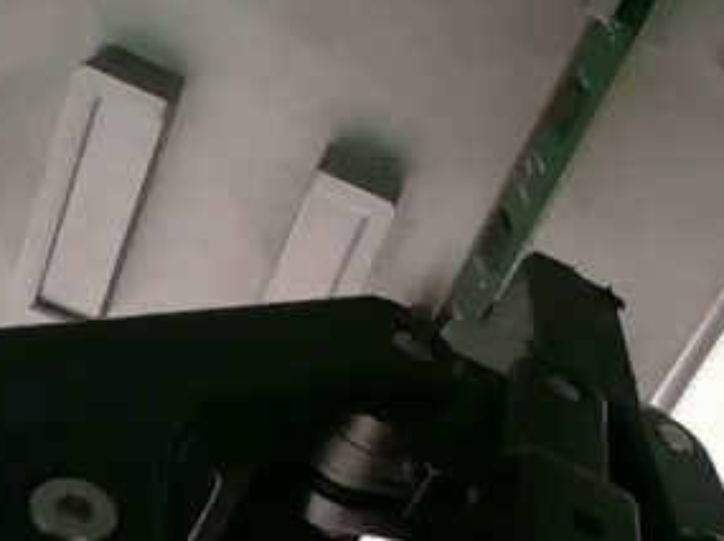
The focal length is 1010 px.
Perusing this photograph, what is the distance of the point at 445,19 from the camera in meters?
0.198

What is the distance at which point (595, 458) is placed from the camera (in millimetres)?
113

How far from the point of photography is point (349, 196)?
7.99 inches

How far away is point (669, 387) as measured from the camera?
9.06 inches

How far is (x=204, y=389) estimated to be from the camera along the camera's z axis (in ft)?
0.311

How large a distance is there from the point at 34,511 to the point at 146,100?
136mm

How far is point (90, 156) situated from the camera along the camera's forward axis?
0.207 meters

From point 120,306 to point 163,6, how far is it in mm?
65

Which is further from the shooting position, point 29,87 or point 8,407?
point 29,87

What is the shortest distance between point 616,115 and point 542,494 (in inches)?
4.93

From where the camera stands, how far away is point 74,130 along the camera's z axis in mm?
204

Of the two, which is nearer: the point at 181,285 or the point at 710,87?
the point at 710,87

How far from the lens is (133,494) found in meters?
0.079

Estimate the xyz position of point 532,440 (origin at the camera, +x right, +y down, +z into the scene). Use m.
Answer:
(0.019, 0.019, 0.110)

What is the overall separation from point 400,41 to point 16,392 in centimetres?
13.2

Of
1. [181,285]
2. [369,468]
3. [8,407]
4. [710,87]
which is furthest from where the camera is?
[181,285]

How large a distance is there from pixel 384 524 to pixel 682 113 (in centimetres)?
12.3

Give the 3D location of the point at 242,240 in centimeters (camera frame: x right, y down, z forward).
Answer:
(-2.5, -0.6, 22.0)

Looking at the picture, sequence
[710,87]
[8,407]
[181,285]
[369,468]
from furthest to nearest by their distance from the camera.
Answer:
[181,285] > [710,87] > [369,468] > [8,407]

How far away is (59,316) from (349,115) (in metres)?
0.076

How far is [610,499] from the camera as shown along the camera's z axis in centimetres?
9.7

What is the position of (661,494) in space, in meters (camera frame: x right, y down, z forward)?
(0.035, 0.026, 0.113)

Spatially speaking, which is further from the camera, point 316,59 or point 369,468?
point 316,59
